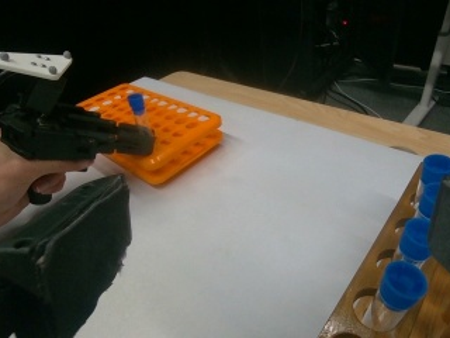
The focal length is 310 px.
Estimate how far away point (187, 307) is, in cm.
25.6
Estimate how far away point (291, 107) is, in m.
0.54
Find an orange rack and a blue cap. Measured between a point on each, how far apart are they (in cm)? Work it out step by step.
Orange rack: pixel (184, 126), depth ≈ 39.9 cm
Blue cap: pixel (404, 285), depth ≈ 12.5 cm
Difference in the image plane ≈ 17.9 cm
Depth difference = 39.9 - 12.5 = 27.4 cm
Total distance = √(difference in the image plane² + depth difference²) = √(17.9² + 27.4²) = 32.7 cm
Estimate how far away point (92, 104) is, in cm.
48.7
